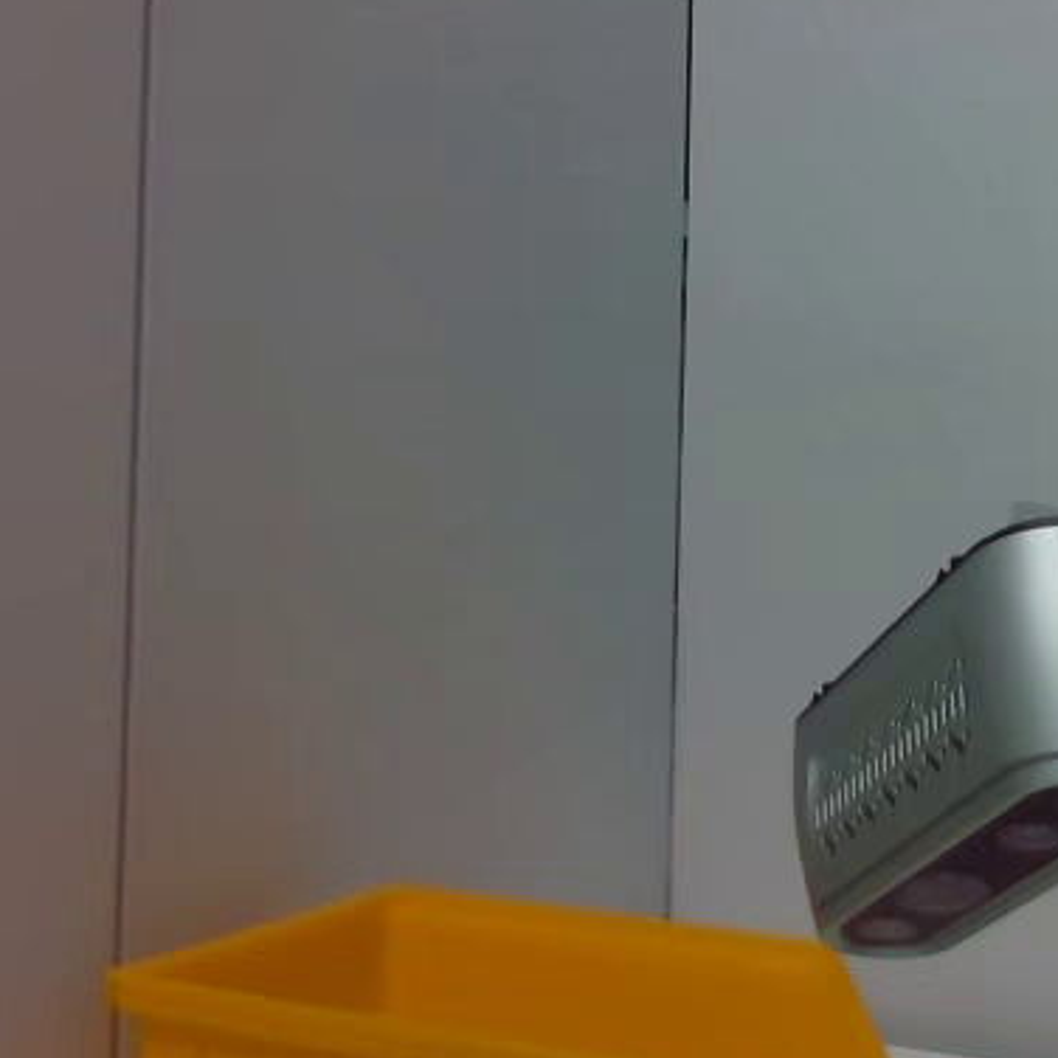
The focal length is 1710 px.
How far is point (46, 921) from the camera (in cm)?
52.9
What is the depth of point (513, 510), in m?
0.779
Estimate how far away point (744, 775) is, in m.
0.920
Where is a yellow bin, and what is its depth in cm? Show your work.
Pixel: (319, 1053)
Edges: (119, 1010), (862, 1010)
Span in the image = 862 − 119 = 743 px
Actual span ≈ 23.1 cm
Distance = focal length × actual span ÷ span in the image = 1710 × 23.1 ÷ 743 = 53.2 cm
